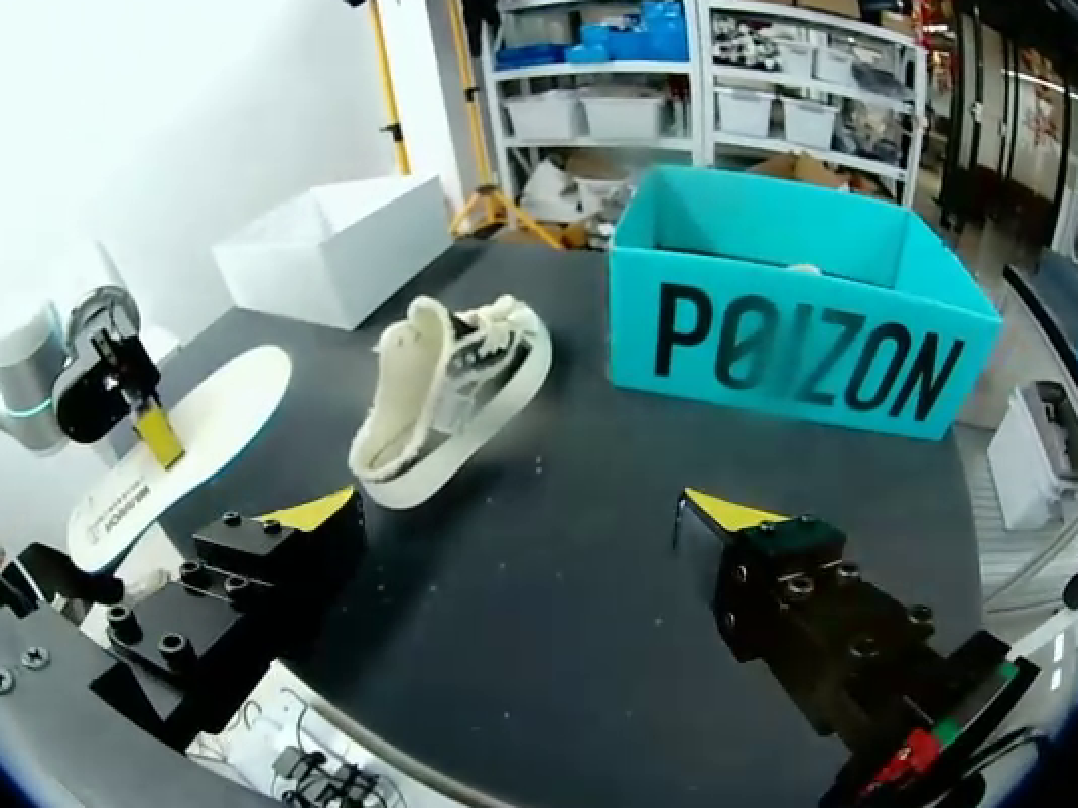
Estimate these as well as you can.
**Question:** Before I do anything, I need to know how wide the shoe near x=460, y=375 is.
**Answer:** Maybe 13.7 cm.

